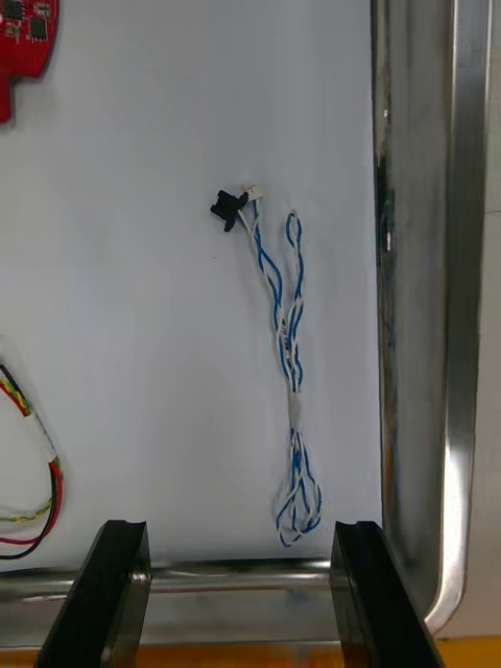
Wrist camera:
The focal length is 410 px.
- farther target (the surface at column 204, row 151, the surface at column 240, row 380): the surface at column 240, row 380
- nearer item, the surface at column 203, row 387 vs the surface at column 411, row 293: the surface at column 411, row 293
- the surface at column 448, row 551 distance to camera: 0.154 m
